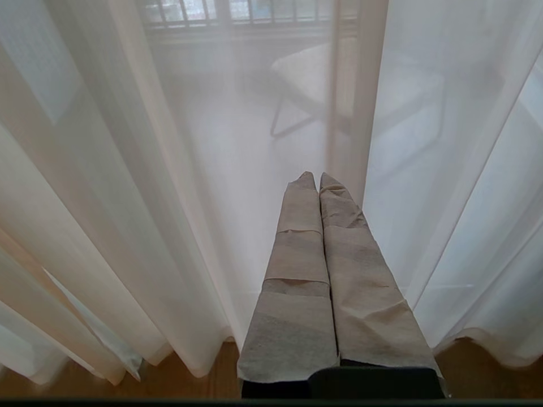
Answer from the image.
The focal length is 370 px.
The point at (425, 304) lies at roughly 34.3 inches from the camera.
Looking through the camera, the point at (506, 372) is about 39.8 inches away.
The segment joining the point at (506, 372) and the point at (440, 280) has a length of 18.4 inches.
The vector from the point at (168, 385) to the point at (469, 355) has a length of 35.1 inches.
